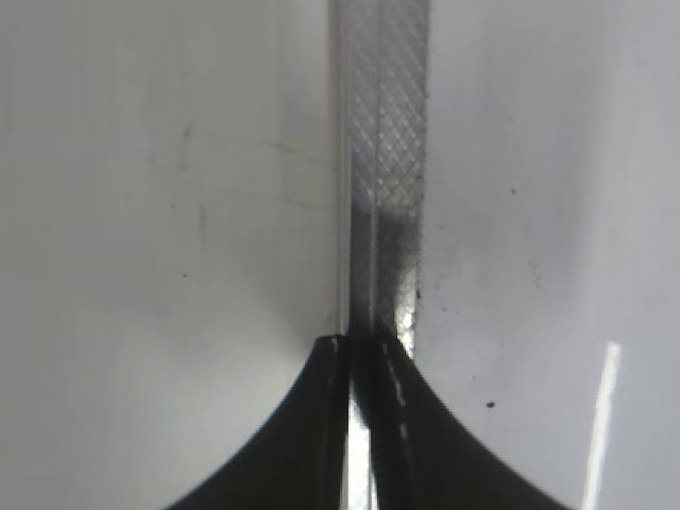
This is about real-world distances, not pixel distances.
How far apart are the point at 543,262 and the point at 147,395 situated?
95 mm

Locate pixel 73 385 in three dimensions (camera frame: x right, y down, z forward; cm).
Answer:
(-5.8, 3.2, 11.6)

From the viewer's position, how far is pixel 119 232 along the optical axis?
0.109 m

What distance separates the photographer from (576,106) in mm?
113

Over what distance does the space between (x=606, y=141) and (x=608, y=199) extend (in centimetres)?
1.3

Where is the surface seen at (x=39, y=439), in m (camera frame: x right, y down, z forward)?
(-0.067, 0.045, 0.118)

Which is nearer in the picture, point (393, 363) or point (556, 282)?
point (393, 363)

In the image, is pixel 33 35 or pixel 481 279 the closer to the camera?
pixel 33 35

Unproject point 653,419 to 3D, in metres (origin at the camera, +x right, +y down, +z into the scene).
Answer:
(0.081, 0.047, 0.136)

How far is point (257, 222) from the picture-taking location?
112mm

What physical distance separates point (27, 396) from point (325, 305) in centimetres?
6.8

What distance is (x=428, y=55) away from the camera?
10.7 cm

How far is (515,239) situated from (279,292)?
54 mm

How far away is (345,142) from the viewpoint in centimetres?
10.9

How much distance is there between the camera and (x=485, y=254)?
0.388ft

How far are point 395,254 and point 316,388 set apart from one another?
1.45 inches

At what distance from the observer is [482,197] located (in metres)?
0.115

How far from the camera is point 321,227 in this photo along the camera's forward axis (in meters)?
0.113

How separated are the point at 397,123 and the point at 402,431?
0.061 meters

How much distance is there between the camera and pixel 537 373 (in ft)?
0.419
